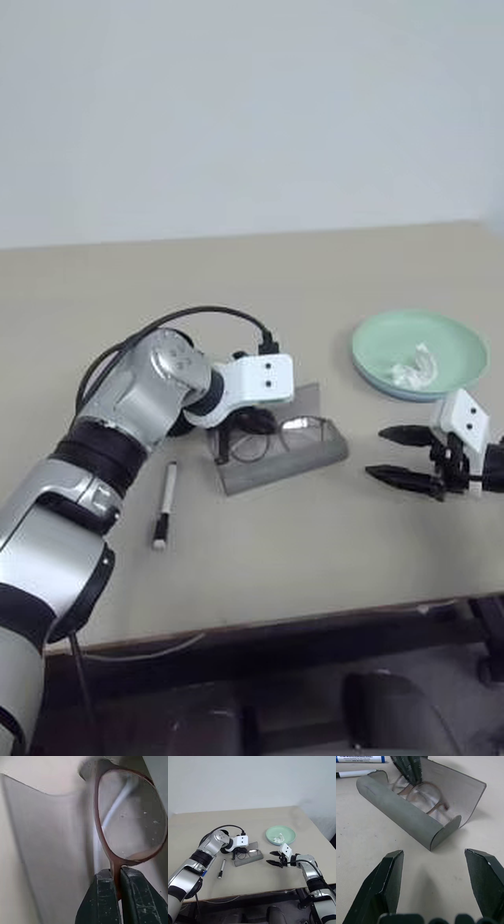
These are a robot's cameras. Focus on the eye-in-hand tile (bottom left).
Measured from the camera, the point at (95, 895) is 7.4 cm away.
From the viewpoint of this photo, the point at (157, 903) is 6.8 cm away.
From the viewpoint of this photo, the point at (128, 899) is 7.3 cm away.
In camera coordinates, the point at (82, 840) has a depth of 15.0 cm.
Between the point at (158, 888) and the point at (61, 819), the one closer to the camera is the point at (158, 888).
